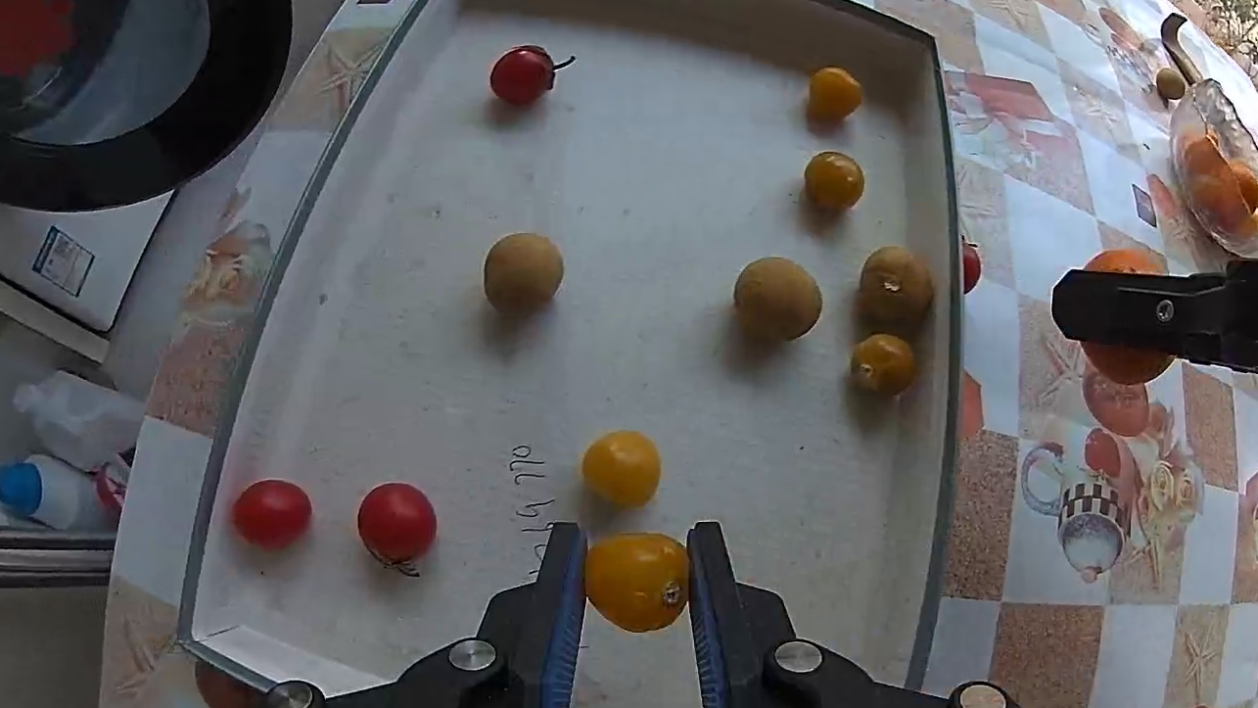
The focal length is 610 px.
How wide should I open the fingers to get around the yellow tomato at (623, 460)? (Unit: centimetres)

2 cm

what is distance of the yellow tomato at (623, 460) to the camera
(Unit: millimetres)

I'd estimate 164 mm.

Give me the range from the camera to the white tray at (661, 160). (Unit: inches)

Maybe 8 in.

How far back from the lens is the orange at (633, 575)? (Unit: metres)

Close to 0.11 m.

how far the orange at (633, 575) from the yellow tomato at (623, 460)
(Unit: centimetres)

About 5 cm, straight-line.

